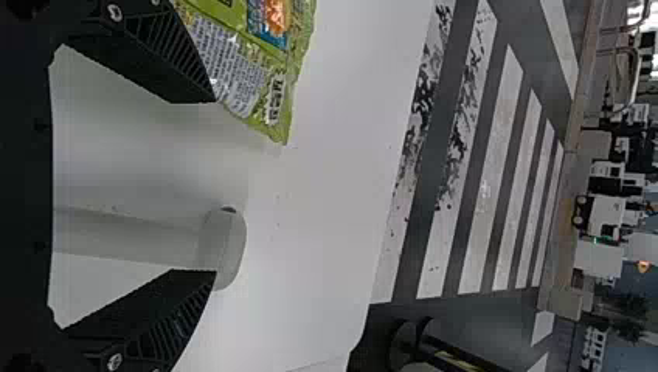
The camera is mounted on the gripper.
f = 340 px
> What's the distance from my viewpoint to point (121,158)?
Estimated at 26.0 cm.
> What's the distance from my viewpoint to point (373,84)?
Estimated at 47.3 cm.
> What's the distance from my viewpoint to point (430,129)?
Estimated at 213.2 cm.
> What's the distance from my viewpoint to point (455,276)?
Estimated at 273.1 cm.
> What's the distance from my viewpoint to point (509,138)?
Estimated at 331.6 cm.
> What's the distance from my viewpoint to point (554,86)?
Estimated at 440.3 cm.
